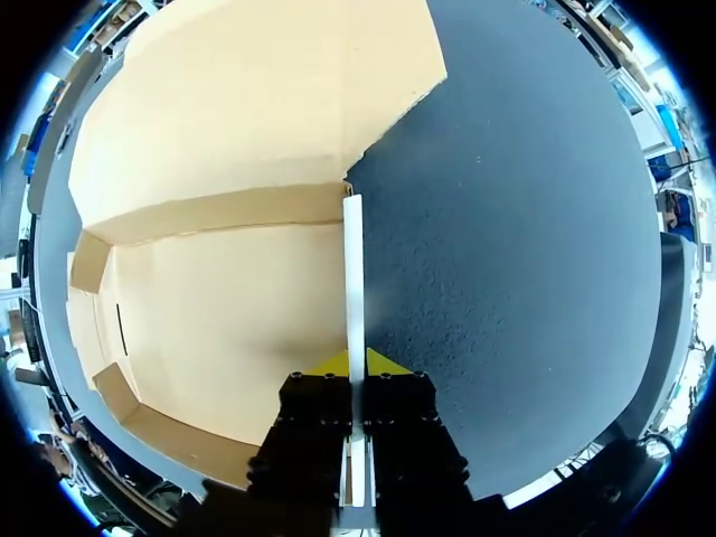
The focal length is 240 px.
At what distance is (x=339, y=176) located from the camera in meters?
0.11

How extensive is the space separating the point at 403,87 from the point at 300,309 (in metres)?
0.14

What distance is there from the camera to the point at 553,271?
11.1 cm

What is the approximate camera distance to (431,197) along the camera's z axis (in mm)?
110

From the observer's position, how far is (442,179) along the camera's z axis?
110mm

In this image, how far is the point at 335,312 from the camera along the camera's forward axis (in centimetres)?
11.1

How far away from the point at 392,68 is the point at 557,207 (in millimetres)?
139

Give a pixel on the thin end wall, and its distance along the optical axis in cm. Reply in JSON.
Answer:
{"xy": [355, 270], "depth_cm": 7.1}

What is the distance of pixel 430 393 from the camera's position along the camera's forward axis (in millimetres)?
70

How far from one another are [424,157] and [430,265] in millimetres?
57

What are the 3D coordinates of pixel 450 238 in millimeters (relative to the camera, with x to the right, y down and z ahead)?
(45, -15, 111)

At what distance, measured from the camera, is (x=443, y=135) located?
11.0cm

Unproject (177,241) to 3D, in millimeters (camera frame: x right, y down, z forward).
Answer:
(-110, -17, 109)

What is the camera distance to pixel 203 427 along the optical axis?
0.11 meters

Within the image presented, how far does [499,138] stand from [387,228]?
0.10 metres
